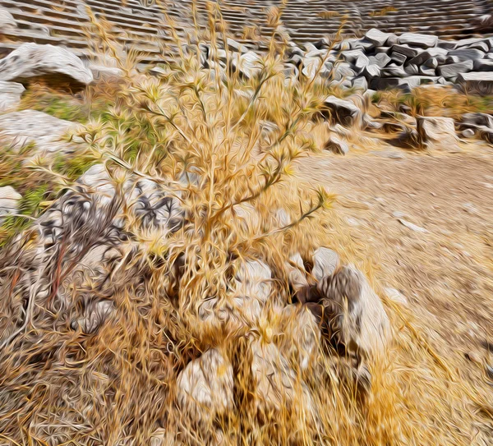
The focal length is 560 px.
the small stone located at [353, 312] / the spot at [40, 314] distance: 0.78 meters
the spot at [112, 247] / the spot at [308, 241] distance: 0.54 meters
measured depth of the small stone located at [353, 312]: 1.35 meters
